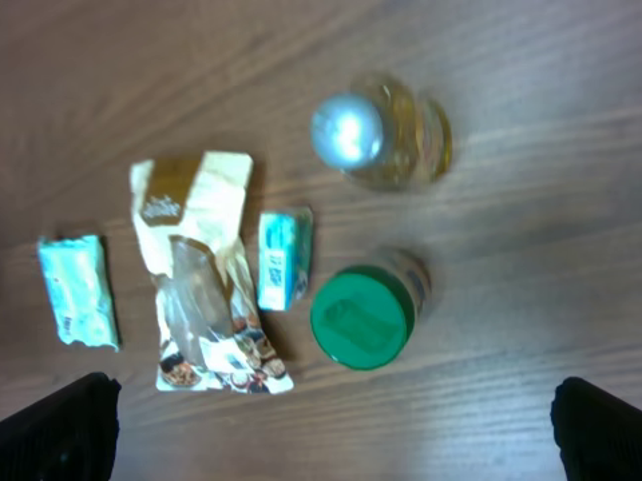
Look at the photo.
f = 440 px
In terms of distance from the viewer, the green-lidded jar @ <369, 301> is, compared with the bottle @ <381, 131>, farther.
Considering only the image's vertical axis, the way the green-lidded jar @ <369, 301> lies from the bottle @ <381, 131> is down.
